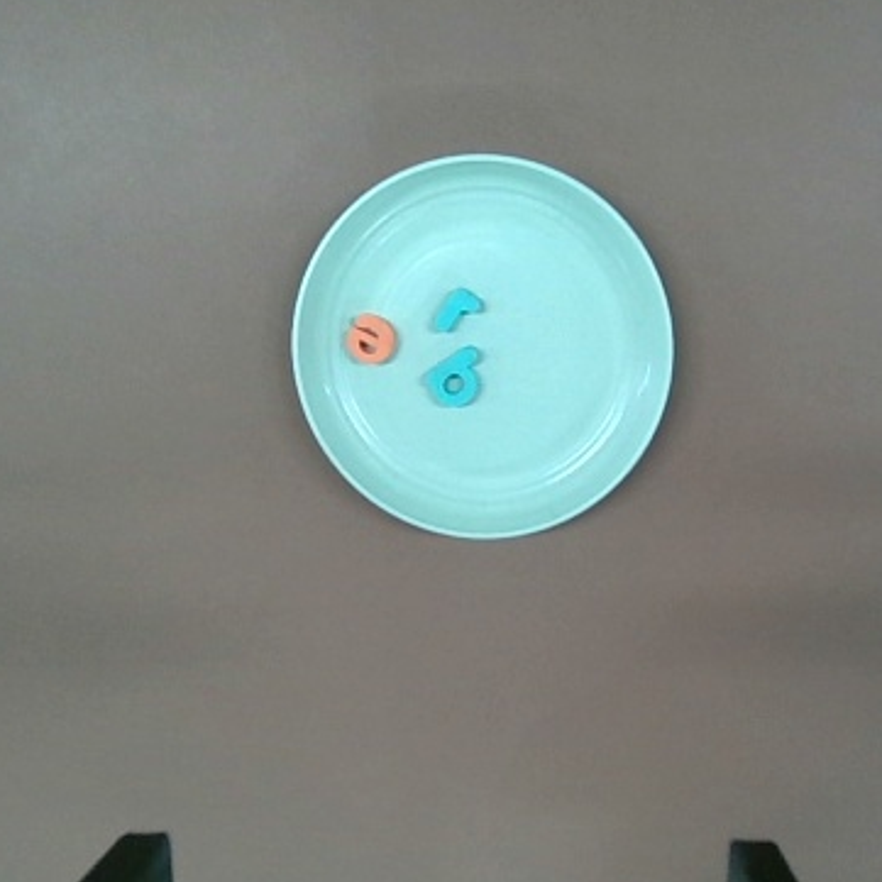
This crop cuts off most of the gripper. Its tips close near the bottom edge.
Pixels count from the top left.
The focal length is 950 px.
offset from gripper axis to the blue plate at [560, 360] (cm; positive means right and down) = (3.5, -10.3)
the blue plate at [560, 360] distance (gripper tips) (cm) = 37.8
